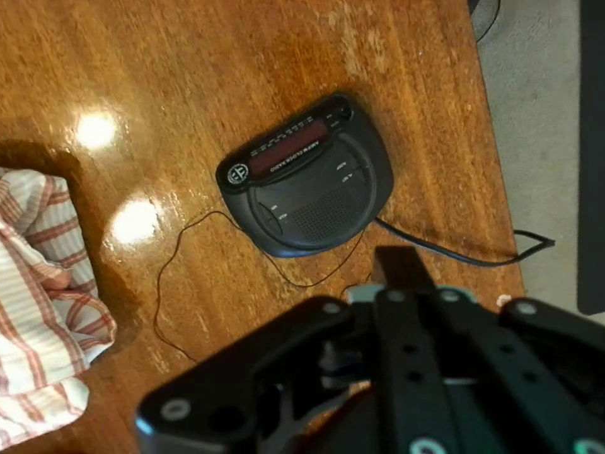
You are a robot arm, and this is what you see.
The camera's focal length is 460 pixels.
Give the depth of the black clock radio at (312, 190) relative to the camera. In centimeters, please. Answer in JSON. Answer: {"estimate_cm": 35.6}
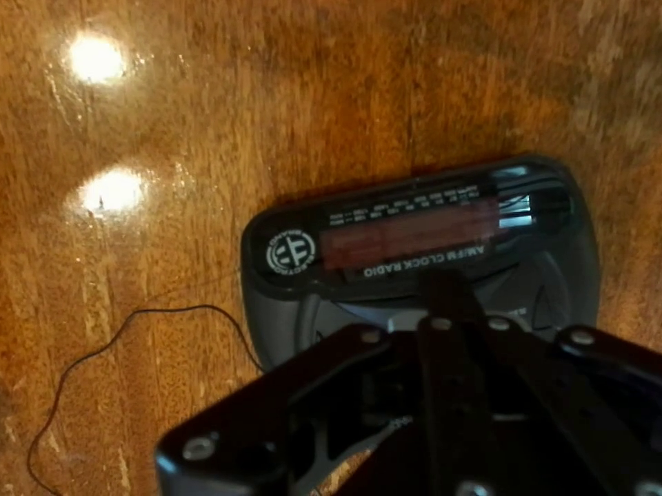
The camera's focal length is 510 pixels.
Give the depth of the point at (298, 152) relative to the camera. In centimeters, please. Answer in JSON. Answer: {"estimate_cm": 20.4}
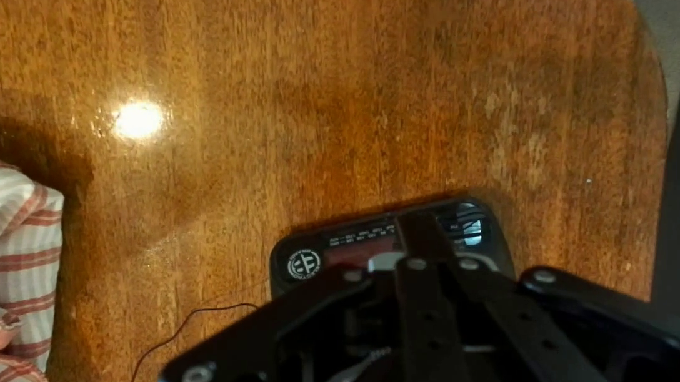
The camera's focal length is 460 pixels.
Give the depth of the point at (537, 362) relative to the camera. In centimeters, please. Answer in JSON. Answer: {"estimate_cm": 8.4}
